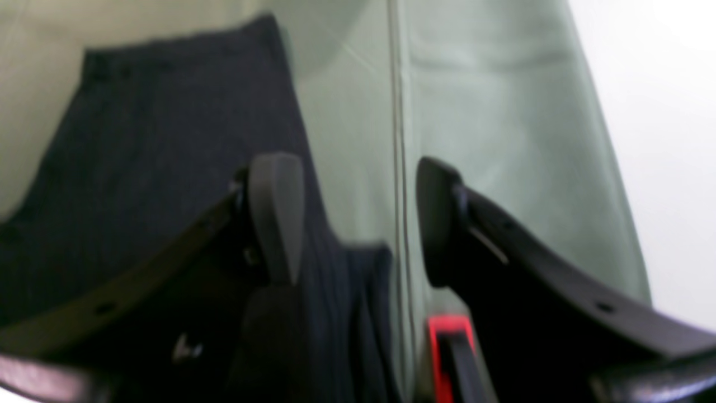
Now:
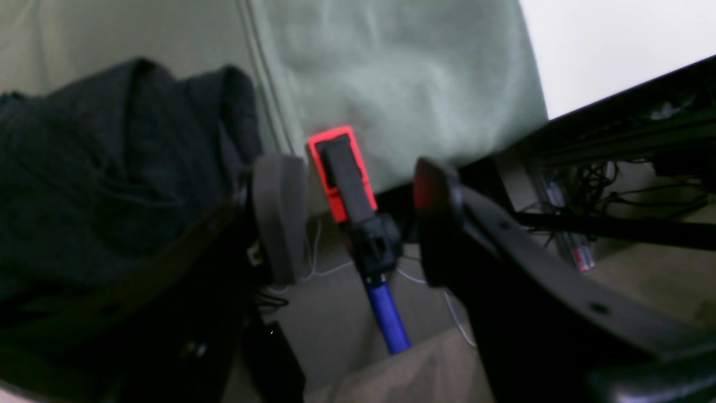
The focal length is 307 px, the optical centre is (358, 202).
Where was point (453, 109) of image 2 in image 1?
hidden
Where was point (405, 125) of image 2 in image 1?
hidden
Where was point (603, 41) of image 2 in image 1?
[705, 293]
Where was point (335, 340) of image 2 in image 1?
out of view
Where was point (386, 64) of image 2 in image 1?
hidden
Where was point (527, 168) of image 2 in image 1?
hidden
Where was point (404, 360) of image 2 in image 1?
out of view
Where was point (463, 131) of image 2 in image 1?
hidden
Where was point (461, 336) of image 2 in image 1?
out of view
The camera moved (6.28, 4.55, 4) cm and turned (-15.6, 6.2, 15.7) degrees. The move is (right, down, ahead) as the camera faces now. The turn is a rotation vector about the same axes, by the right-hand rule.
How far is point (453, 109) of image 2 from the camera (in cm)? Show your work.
Match in image 1: hidden, so can't triangulate
Depth ≈ 19.8 cm
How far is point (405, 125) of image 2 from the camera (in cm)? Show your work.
Match in image 1: hidden, so can't triangulate
Depth ≈ 19.7 cm
